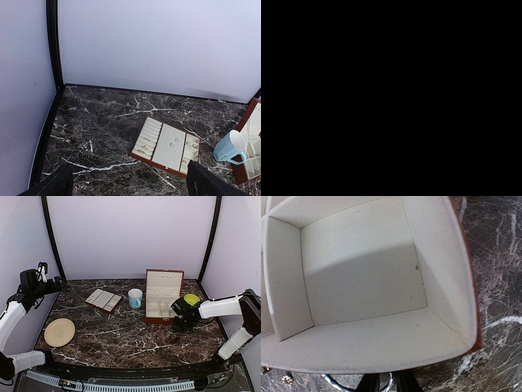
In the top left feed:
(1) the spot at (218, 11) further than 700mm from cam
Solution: no
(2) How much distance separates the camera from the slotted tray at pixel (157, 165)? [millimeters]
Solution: 356mm
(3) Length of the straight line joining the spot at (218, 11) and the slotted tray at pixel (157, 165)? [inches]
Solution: 22.1in
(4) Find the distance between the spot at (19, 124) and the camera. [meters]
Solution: 0.275m
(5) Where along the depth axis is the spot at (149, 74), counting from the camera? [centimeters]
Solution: 55.5cm
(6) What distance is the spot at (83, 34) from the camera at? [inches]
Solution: 16.8in
